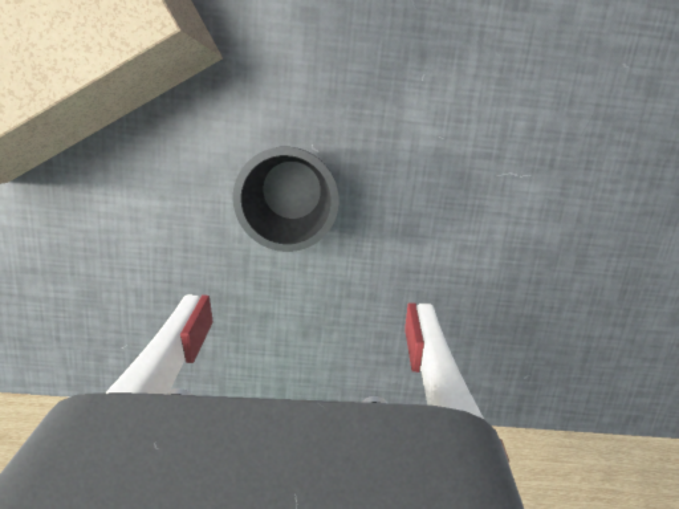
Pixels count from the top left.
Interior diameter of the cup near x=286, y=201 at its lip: 5.4 centimetres
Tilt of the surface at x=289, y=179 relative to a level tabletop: 0 deg
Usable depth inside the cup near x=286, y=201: 4.5 centimetres
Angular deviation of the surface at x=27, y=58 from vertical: 90 deg
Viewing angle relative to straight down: 17 deg
